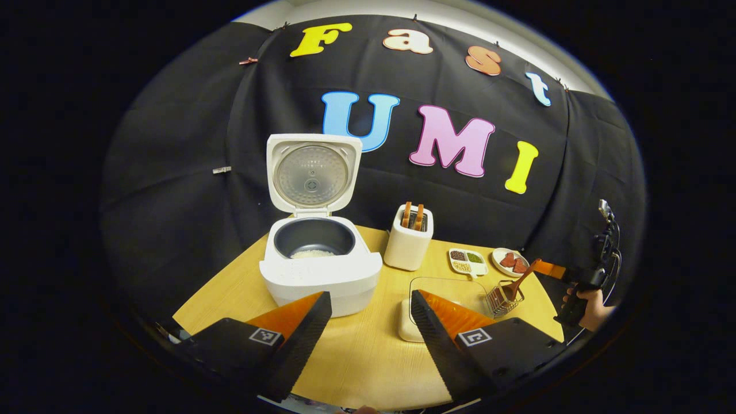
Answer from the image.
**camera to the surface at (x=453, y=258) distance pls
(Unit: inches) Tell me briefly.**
The surface at (x=453, y=258) sits 24.3in from the camera.

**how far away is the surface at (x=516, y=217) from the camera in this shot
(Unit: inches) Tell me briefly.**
The range from the camera to the surface at (x=516, y=217) is 29.4in.

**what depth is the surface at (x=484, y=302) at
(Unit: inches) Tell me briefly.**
Looking through the camera, the surface at (x=484, y=302) is about 15.7in away.

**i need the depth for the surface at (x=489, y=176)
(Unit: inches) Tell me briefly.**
The surface at (x=489, y=176) has a depth from the camera of 27.2in.

